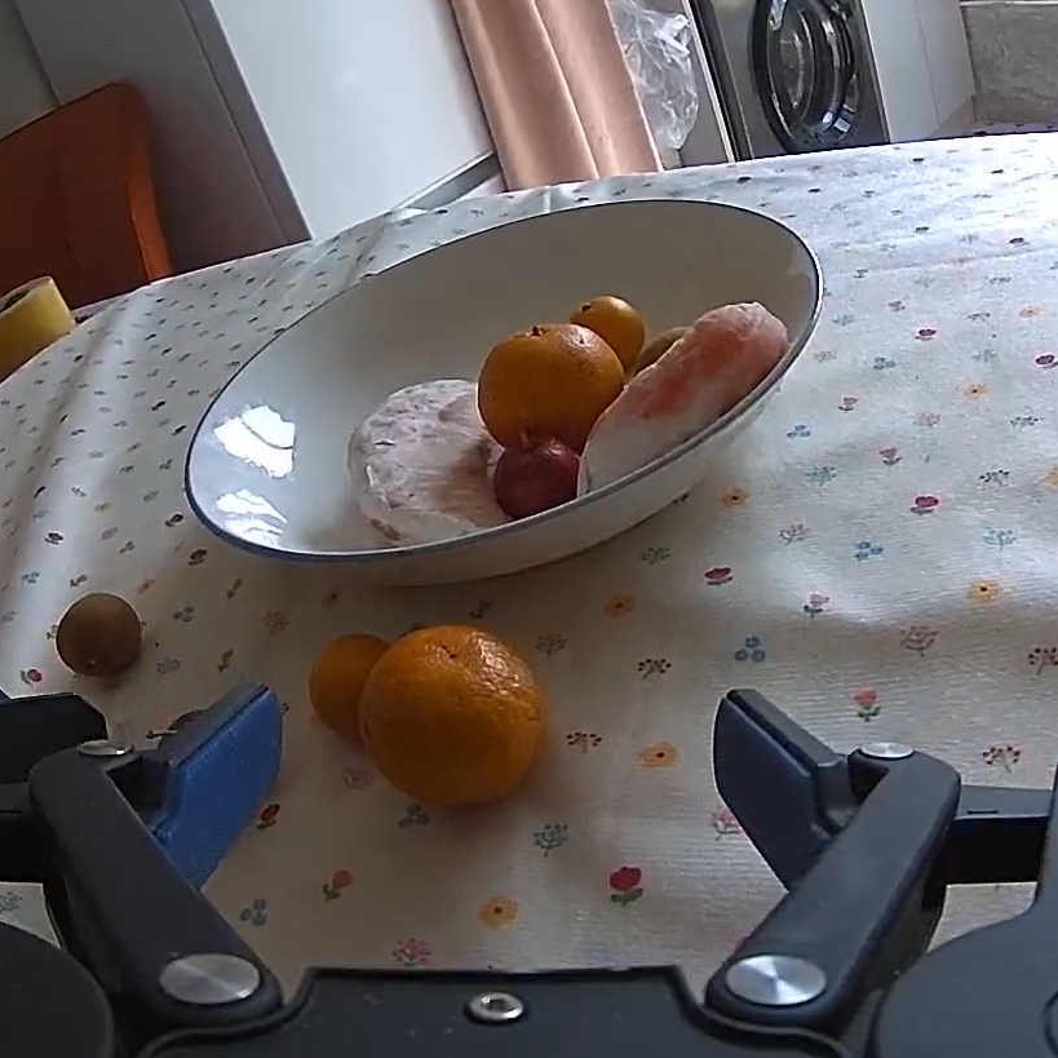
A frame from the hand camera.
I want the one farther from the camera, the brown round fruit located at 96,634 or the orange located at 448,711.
The brown round fruit
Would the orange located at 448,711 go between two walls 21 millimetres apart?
No
